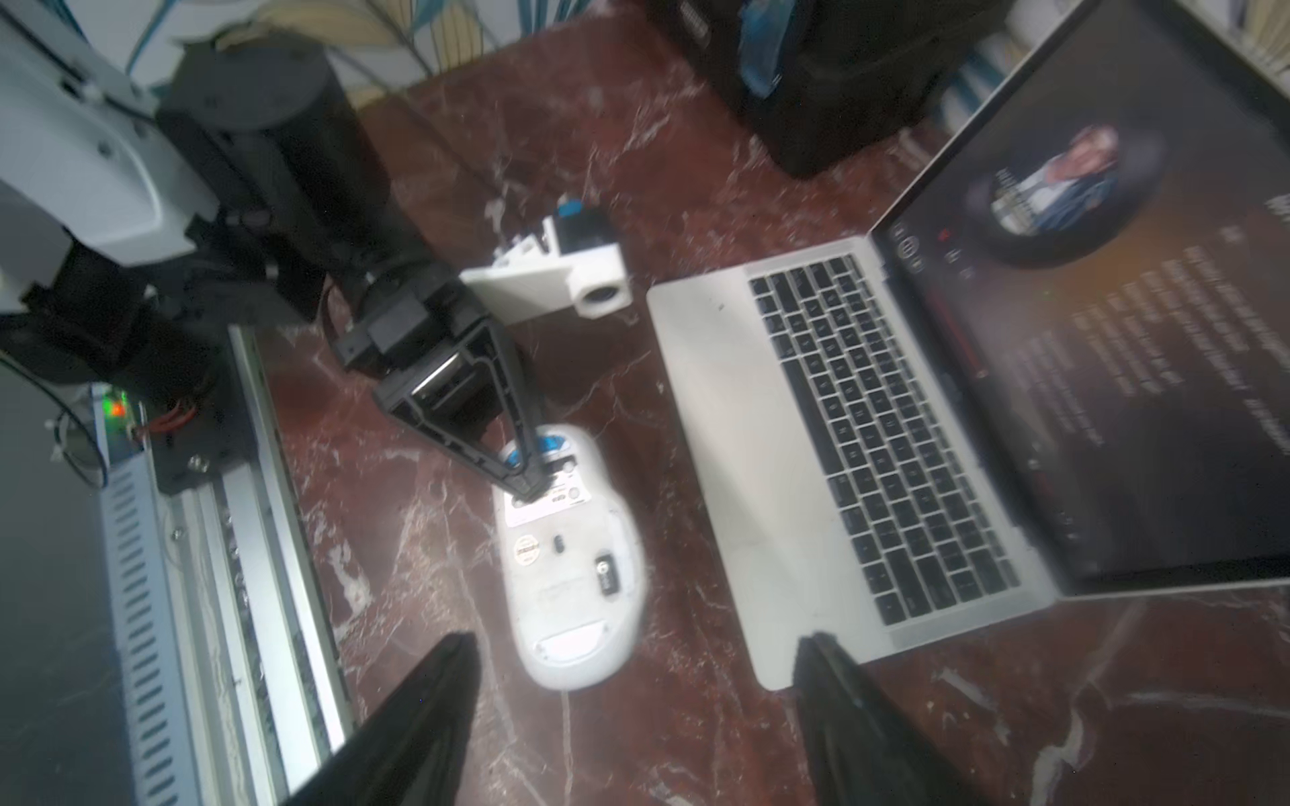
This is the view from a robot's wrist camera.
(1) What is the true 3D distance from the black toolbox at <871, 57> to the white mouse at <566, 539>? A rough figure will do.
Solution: 16 inches
